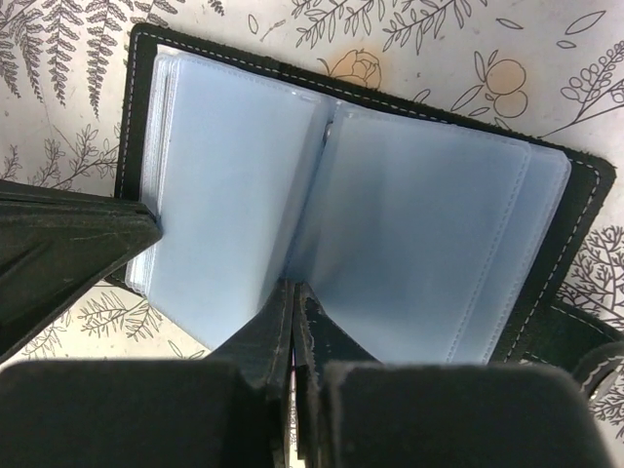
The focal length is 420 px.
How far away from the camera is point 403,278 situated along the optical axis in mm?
128

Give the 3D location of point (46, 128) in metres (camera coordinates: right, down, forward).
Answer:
(-0.114, -0.045, 0.175)

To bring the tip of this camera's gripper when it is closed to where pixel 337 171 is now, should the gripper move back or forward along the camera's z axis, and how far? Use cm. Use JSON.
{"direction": "back", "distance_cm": 2.0}

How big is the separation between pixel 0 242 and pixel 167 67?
7.8 centimetres

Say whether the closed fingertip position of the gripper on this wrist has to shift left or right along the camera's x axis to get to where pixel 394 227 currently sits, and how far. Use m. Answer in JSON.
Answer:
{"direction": "right", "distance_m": 0.031}

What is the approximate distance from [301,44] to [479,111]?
0.059 metres

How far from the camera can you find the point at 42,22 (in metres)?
0.165

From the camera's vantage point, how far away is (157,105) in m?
0.147

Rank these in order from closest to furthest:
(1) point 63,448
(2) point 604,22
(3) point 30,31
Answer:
(1) point 63,448
(2) point 604,22
(3) point 30,31

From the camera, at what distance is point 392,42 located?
0.420ft

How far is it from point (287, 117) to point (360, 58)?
3.0 centimetres

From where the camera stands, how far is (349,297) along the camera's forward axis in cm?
13.6

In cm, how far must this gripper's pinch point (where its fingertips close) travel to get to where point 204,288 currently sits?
3.3

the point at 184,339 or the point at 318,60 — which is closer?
the point at 318,60

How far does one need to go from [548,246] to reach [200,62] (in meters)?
0.122

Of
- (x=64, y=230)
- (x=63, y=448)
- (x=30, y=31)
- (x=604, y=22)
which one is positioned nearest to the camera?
(x=63, y=448)

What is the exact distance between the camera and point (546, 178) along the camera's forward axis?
0.110m

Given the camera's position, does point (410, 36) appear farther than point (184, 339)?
No

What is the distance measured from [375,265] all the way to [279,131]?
51mm

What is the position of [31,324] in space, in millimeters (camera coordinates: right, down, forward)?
(-98, 32, 143)

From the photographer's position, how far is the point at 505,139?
0.112 meters

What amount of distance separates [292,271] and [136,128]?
8.2 cm

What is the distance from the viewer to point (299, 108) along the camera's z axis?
126 mm

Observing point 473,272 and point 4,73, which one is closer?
point 473,272

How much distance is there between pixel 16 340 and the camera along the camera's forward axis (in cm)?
14.0

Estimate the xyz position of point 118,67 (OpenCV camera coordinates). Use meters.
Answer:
(-0.074, -0.064, 0.159)

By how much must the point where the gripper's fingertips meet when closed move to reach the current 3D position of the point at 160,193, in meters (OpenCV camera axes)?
(-0.049, -0.035, 0.004)
